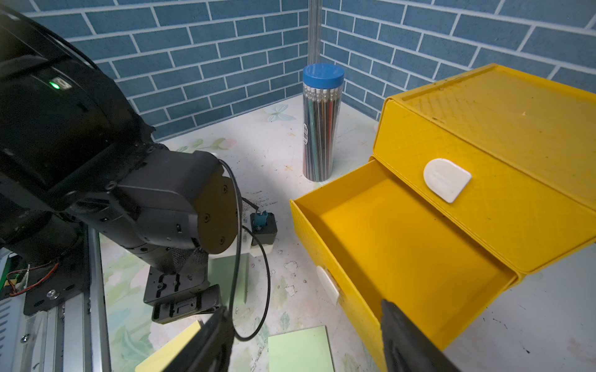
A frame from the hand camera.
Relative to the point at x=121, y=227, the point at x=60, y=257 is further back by 18.1 cm.
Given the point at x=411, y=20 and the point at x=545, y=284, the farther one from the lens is the point at x=411, y=20.
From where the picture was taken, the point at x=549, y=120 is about 21.3 cm away.
